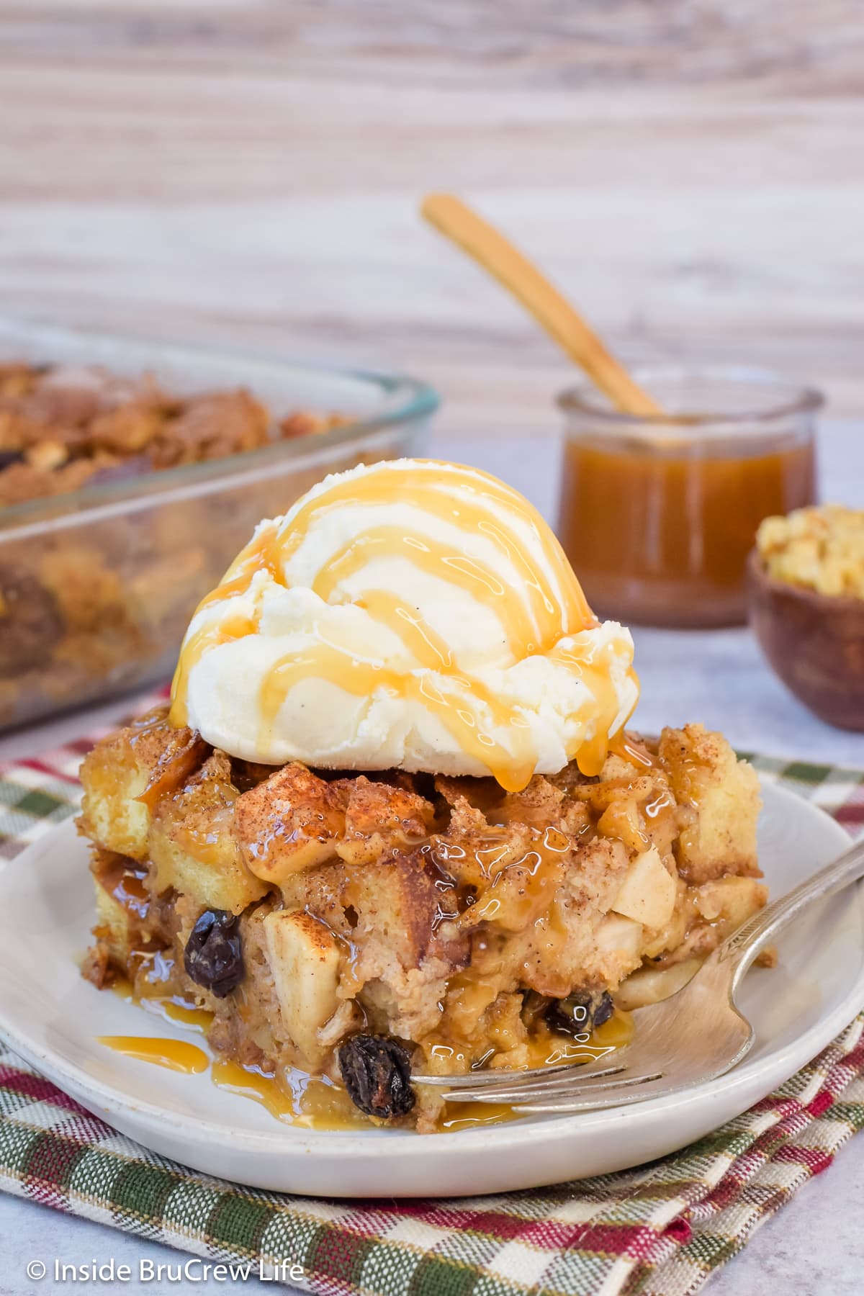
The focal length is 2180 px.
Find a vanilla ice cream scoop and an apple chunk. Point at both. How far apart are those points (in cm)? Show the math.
Vanilla ice cream scoop: at (405, 634), depth ≈ 32.9 cm
Apple chunk: at (303, 973), depth ≈ 30.7 cm
Offset across the image ≈ 5.0 cm
Depth offset = 32.9 - 30.7 = 2.2 cm
Total distance = √(offset across the image² + depth offset²) = √(5.0² + 2.2²) = 5.5 cm
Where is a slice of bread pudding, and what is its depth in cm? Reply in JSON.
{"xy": [411, 900], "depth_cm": 30.8}
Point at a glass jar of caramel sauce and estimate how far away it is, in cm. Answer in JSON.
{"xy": [680, 489], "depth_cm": 52.1}
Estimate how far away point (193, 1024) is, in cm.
33.1
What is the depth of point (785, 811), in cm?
36.8
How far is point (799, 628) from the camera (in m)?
0.46
